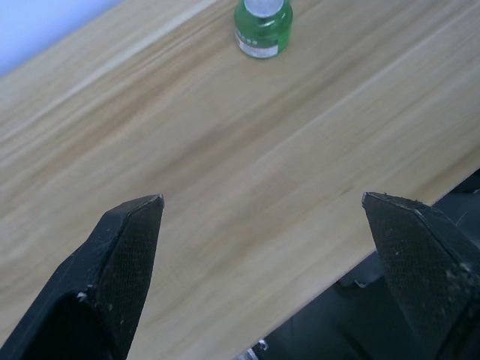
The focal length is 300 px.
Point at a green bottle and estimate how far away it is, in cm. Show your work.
Pixel: (262, 28)
Edge pixels: (235, 29), (289, 29)
Span in the image = 289 - 235 = 54 px
True span ≈ 4.0 cm
Distance from the camera = focal length * true span / span in the image = 300 * 4.0 / 54 = 22.2 cm
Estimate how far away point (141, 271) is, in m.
0.079
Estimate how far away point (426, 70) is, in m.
0.233
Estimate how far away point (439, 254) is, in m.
0.065
